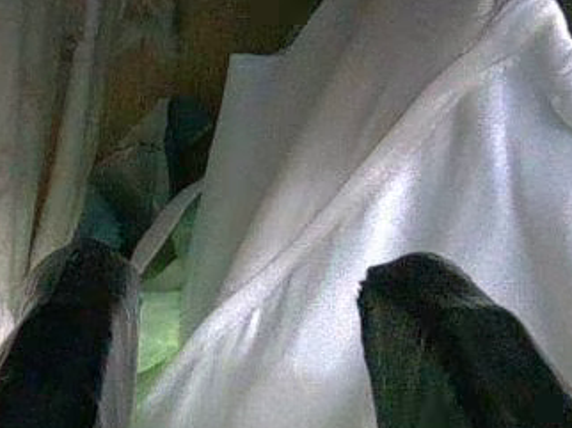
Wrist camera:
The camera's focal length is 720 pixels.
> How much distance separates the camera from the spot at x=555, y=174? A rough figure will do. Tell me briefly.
It's about 0.22 metres away.
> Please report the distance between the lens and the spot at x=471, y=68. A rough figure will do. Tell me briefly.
It's about 0.24 metres away.
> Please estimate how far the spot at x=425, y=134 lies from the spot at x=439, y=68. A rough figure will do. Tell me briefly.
The distance is about 0.02 metres.
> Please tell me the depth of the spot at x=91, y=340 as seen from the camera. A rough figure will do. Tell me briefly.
About 0.07 metres.
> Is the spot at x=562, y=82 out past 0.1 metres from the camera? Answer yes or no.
yes
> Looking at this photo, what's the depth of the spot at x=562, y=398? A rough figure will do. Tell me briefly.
Maybe 0.07 metres.
